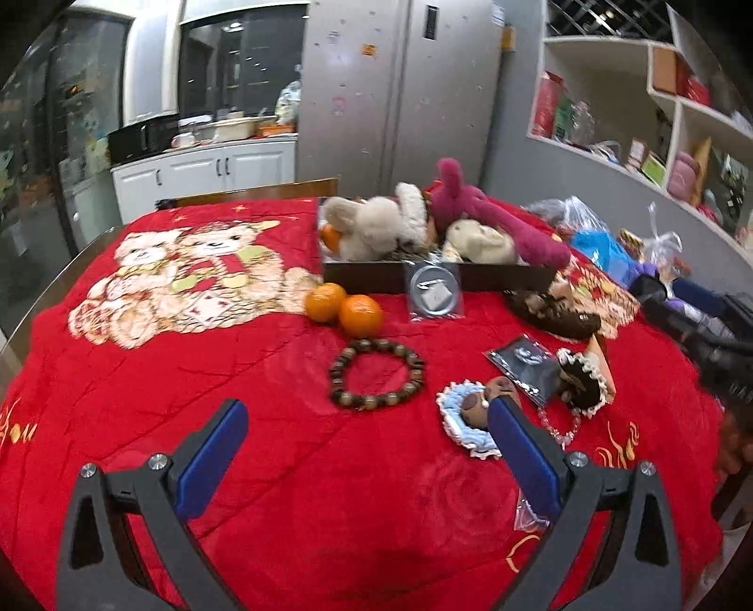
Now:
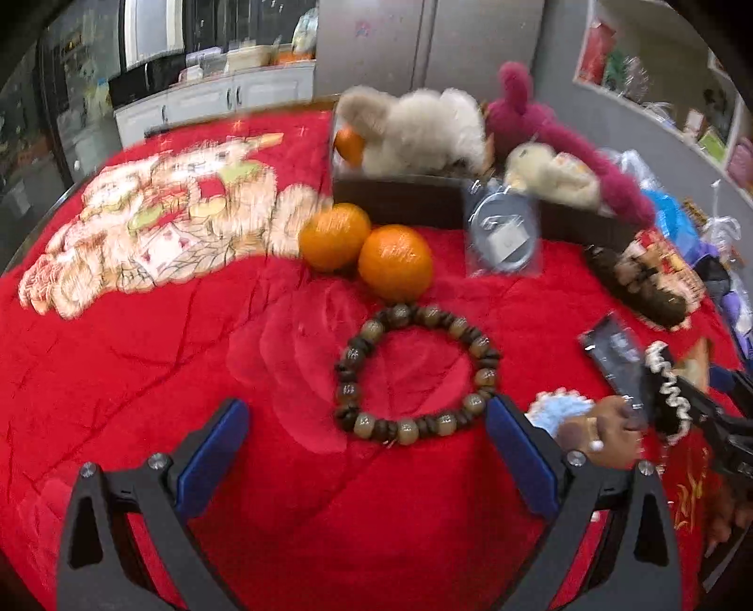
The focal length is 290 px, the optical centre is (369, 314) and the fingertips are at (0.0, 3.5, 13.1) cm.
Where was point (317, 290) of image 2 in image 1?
[315, 333]
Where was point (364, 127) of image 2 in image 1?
[340, 224]
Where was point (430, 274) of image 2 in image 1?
[382, 321]
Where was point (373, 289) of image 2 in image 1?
[348, 332]
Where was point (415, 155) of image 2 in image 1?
[375, 243]
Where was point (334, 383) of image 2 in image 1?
[329, 379]
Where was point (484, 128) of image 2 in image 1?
[426, 214]
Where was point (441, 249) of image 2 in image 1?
[390, 307]
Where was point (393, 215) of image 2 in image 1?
[359, 288]
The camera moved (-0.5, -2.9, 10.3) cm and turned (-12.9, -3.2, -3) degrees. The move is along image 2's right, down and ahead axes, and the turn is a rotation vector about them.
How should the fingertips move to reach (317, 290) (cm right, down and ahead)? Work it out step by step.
In image 1: (315, 333)
Lens distortion: too large to triangulate
Depth ≈ 15.0 cm
Right of the camera = (x - centre x) × depth / focal length = (317 - 369) × 15.0 / 290 = -2.7 cm
Down from the camera = (y - centre y) × depth / focal length = (290 - 314) × 15.0 / 290 = -1.2 cm
From the fingertips = (right, down, depth) - fingertips = (-2.7, -1.2, 15.0) - (0.0, 3.5, 13.1) = (-2.7, -4.7, 1.9) cm
Between the fingers? no
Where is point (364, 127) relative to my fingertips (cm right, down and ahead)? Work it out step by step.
In image 1: (340, 224)
Lens distortion: too large to triangulate
Depth ≈ 18.6 cm
Right of the camera ≈ -0.3 cm
Down from the camera ≈ -14.2 cm
From the fingertips = (right, down, depth) - fingertips = (-0.3, -14.2, 18.6) - (0.0, 3.5, 13.1) = (-0.3, -17.7, 5.5) cm
Between the fingers? no
